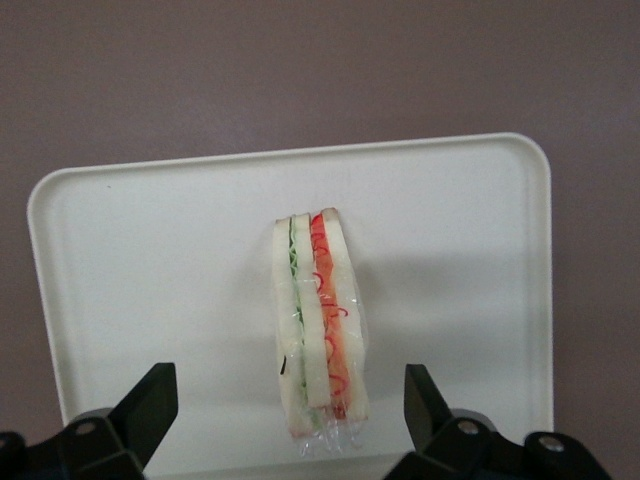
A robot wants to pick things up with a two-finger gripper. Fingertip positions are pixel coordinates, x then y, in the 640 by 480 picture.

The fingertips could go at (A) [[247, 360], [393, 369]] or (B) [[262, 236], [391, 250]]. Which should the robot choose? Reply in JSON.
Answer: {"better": "A", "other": "slips"}

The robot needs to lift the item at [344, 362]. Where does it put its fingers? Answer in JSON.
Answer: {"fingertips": [[259, 318], [376, 302]]}

